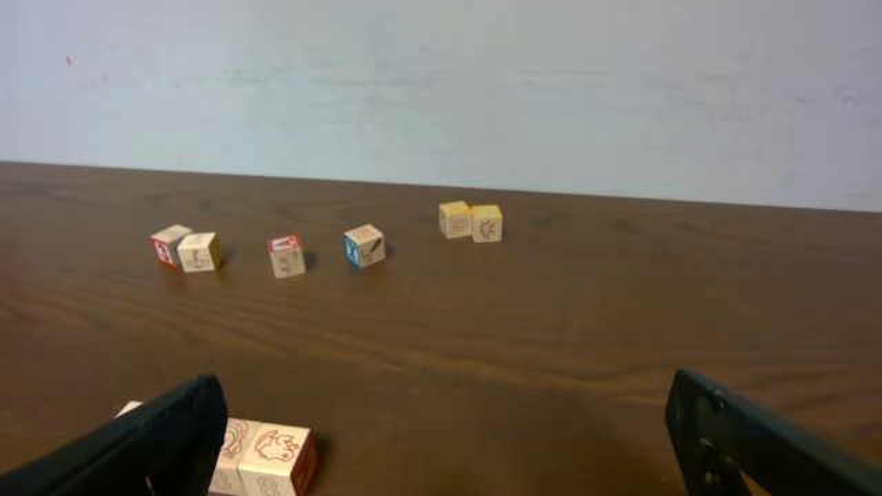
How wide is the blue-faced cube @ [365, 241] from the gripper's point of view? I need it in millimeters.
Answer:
38 mm
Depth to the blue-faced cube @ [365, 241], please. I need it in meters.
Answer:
0.431 m
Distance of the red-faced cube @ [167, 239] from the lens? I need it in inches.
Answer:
17.6 in
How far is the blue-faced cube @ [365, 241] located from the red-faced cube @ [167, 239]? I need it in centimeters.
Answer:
20.4 cm
